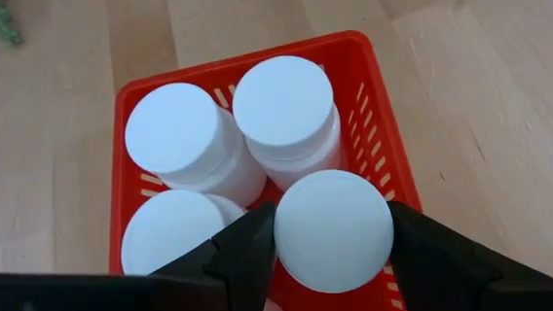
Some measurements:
- Estimate the distance from the camera to the upright pill bottle seen at (332, 230). Give it in metres.
- About 0.088 m
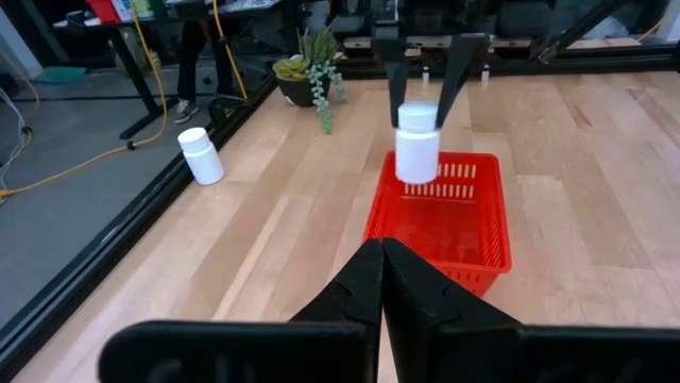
- Estimate the distance from the camera to point (379, 95). Give it in metres.
- About 0.633 m
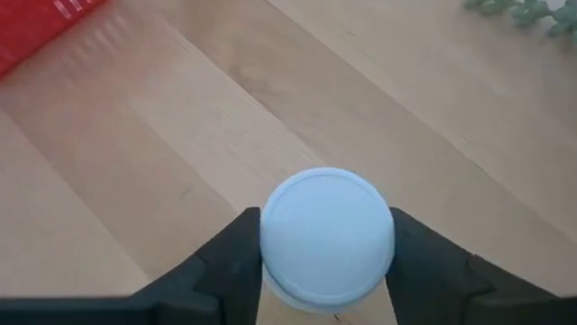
- Estimate the distance from the camera to point (559, 33). Give it in metres.
- About 0.171 m
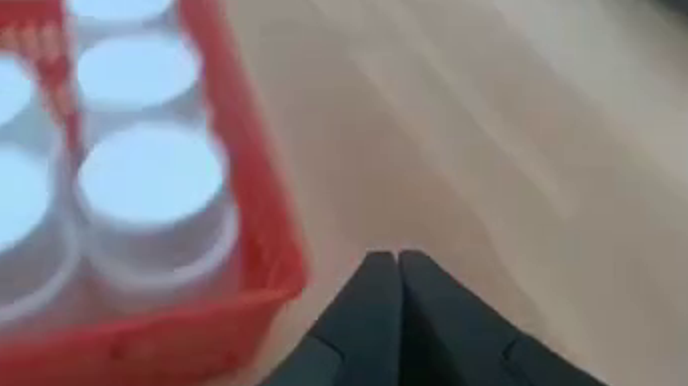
- Estimate the distance from the camera to the basket seen at (61, 343). Give it in metres.
- About 0.143 m
